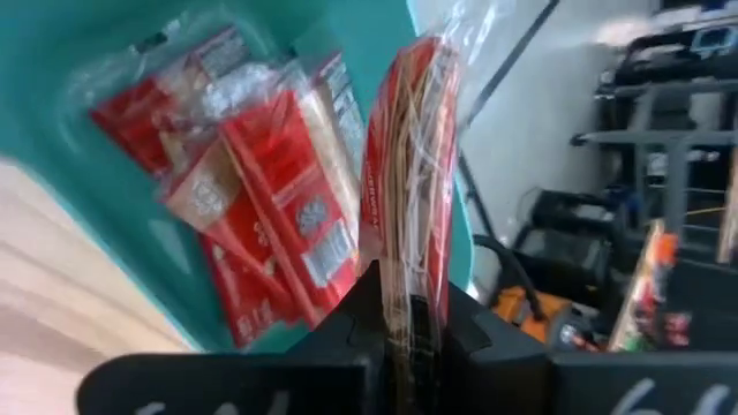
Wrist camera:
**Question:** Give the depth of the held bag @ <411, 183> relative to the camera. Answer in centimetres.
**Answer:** 7.3

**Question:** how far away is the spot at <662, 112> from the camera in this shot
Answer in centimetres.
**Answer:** 290.0

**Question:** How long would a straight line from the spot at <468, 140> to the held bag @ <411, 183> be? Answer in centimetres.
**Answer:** 193.2

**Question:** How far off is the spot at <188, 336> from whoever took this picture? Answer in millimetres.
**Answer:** 205

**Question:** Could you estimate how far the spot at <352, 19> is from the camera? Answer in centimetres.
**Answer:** 22.9

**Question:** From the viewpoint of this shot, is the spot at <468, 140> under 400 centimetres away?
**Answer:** yes

